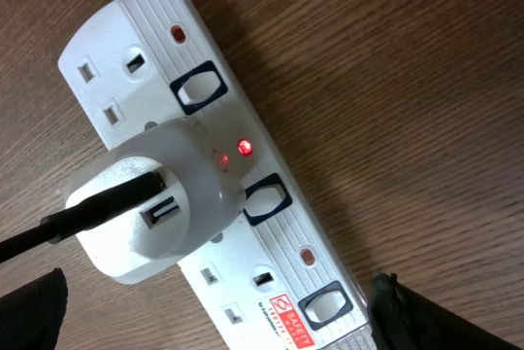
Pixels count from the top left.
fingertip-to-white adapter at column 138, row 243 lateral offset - left by 28 millimeters
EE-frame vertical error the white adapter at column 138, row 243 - up by 2 millimeters
